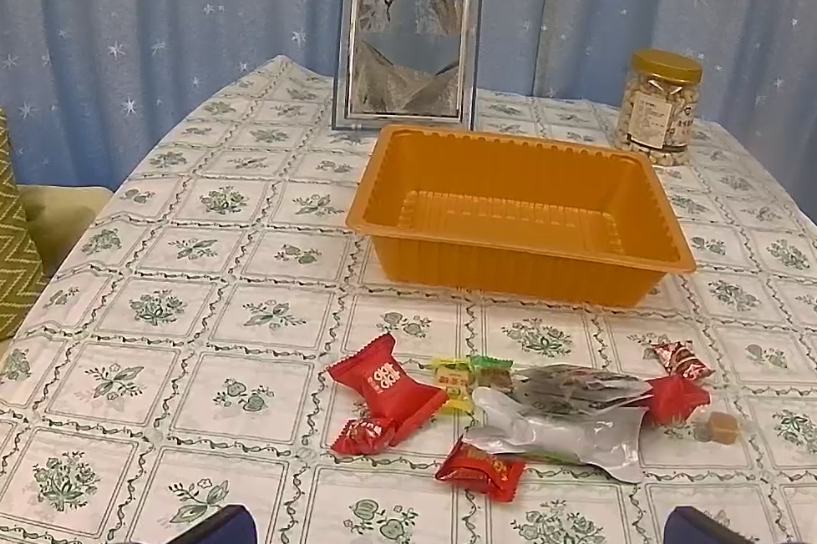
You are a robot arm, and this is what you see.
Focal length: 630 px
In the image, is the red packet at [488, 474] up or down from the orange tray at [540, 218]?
down
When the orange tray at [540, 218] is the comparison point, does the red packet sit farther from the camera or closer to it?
closer
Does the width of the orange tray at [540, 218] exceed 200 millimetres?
yep
